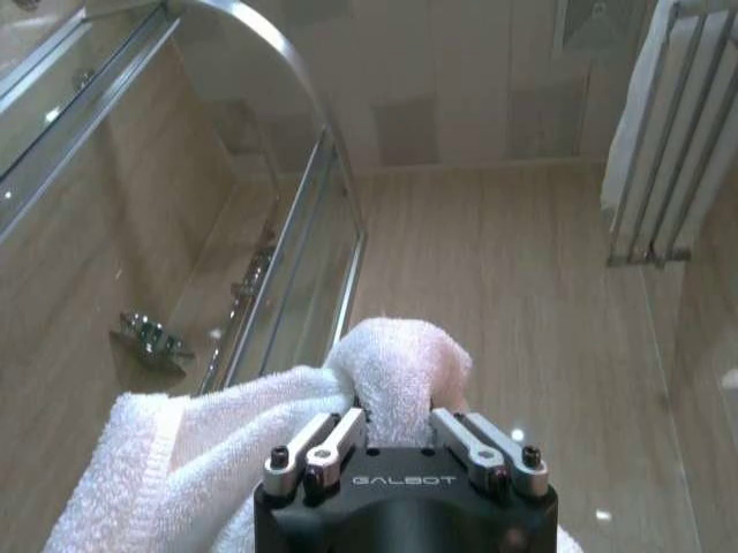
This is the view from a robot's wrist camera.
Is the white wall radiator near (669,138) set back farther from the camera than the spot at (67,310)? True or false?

False

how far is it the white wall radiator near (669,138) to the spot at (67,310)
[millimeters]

Best guess: 1858mm.

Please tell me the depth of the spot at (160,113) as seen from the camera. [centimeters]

The depth is 169.5cm.

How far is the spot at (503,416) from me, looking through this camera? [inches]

Looks like 48.3in.

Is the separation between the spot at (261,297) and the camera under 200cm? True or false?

True

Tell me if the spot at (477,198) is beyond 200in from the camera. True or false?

False

